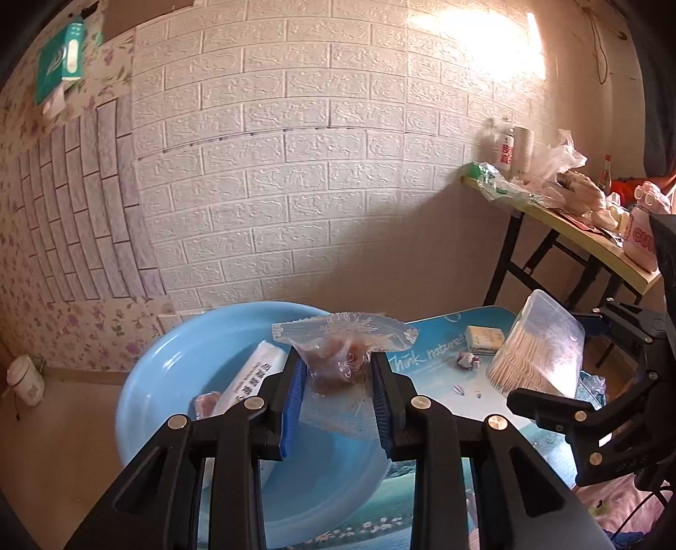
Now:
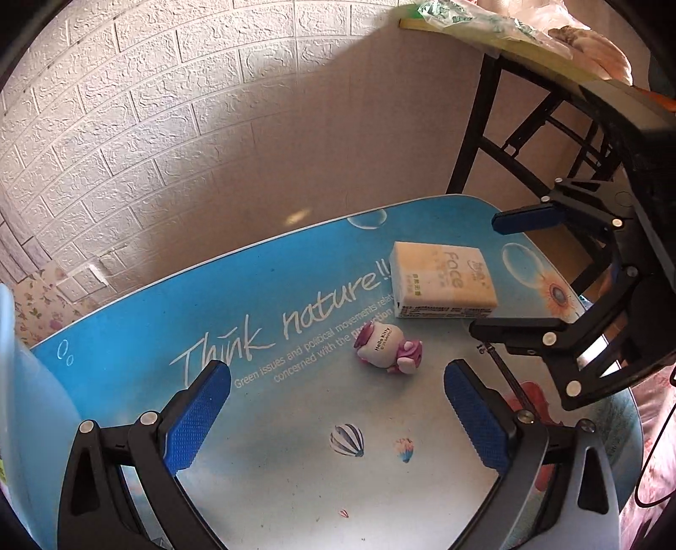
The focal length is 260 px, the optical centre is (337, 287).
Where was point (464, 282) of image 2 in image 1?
[494, 340]
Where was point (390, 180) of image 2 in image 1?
[445, 293]
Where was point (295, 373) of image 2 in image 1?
[436, 369]
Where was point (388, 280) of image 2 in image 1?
[464, 341]
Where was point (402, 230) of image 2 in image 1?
[468, 322]
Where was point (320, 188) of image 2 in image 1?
[398, 297]
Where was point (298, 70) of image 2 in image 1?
[399, 212]
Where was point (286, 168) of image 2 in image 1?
[379, 279]
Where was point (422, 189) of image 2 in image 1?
[466, 301]
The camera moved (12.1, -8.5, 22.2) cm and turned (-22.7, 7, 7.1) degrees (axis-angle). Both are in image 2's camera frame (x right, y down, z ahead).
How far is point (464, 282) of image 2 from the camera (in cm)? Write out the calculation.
Same point in image 1: (494, 340)
Lens distortion: too large to triangulate
Depth ~ 14.2 cm
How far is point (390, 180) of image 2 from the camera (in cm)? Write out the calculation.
Same point in image 1: (445, 293)
Lens distortion: too large to triangulate
Depth ~ 62.3 cm
